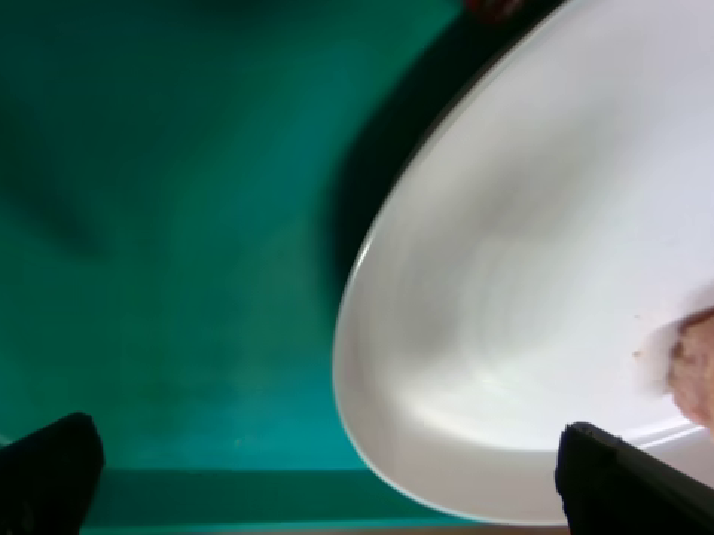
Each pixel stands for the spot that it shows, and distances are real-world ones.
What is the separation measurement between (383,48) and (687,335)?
0.393 feet

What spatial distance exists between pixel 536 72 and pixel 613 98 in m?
0.020

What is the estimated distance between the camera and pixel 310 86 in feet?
0.306

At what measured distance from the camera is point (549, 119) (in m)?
0.101

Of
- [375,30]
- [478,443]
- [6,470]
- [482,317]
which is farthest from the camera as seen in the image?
[478,443]

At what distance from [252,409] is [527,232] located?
0.096 m

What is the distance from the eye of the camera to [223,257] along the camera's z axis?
114 mm

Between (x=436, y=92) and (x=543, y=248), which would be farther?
(x=543, y=248)

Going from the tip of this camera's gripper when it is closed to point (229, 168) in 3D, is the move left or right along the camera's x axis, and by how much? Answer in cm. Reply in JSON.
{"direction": "left", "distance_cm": 2.1}

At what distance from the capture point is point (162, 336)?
0.127 m

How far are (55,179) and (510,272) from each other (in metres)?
0.108

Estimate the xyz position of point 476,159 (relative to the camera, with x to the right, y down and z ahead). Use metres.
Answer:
(0.025, -0.023, 0.103)

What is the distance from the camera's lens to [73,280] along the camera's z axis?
4.42 inches

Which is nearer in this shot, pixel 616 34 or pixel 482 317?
pixel 616 34

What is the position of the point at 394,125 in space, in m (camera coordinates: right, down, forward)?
(0.008, -0.029, 0.100)

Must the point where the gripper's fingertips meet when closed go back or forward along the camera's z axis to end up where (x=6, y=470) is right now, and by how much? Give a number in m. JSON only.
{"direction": "back", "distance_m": 0.029}

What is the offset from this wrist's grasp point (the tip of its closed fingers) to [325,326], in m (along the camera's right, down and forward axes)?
(-0.002, -0.018, 0.037)

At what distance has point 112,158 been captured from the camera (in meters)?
0.096

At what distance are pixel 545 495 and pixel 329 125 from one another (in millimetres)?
152

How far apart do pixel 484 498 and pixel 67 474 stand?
13.3 cm

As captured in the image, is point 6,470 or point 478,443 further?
point 478,443

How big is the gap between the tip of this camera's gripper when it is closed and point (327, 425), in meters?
0.066

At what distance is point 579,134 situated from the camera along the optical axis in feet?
0.342

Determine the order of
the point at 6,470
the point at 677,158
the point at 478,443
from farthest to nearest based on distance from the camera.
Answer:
1. the point at 478,443
2. the point at 677,158
3. the point at 6,470

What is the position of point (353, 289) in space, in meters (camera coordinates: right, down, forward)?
(-0.001, 0.004, 0.099)

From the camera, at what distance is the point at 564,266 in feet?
0.415

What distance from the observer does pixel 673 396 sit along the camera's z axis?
16.6 centimetres
